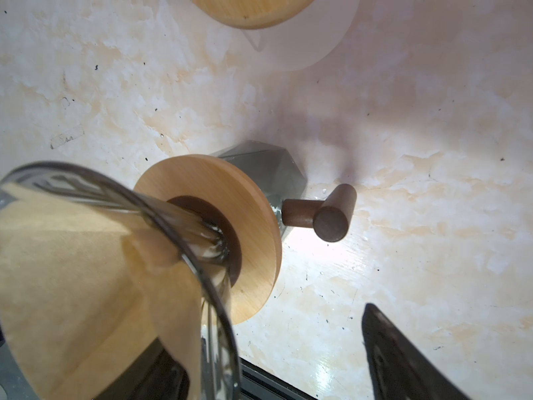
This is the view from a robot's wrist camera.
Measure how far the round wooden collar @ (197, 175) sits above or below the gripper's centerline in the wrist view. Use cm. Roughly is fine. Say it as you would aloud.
Up four centimetres.
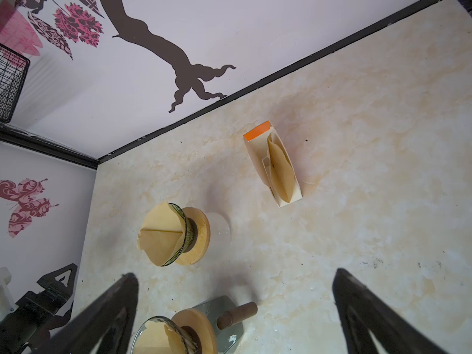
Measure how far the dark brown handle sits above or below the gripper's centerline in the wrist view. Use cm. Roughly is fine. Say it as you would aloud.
Down twenty-six centimetres.
